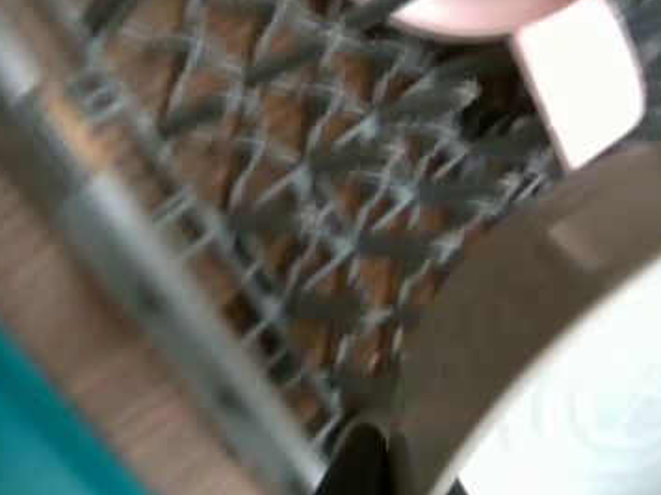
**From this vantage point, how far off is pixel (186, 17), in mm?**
About 290 millimetres

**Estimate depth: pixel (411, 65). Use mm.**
About 355 millimetres

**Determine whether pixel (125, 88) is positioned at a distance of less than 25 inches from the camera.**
Yes

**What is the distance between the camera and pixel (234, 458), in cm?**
About 32.3 centimetres

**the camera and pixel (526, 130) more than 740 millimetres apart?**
No

